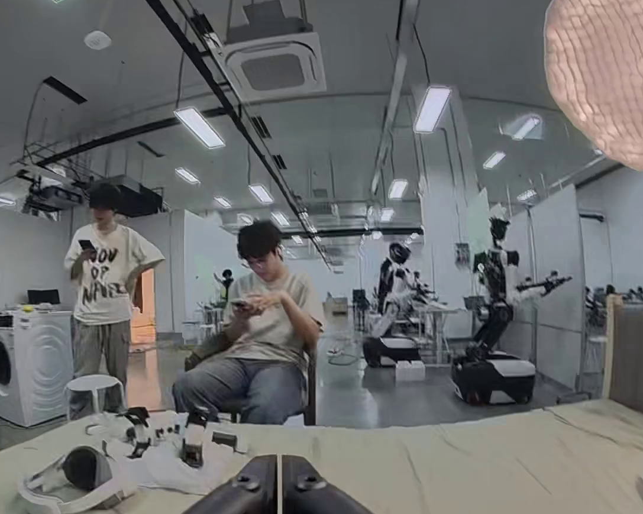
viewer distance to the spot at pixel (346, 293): 7.657 m
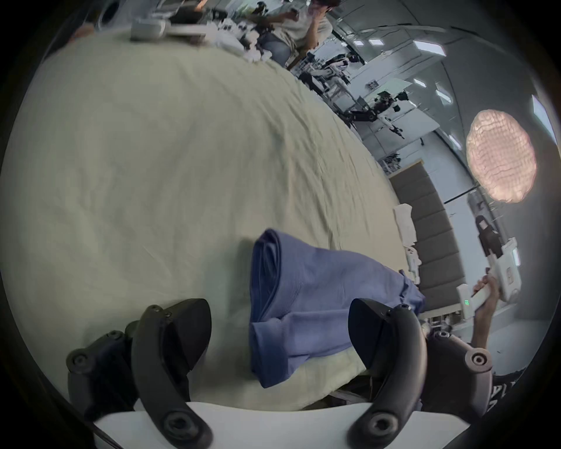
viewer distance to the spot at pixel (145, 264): 0.081 m
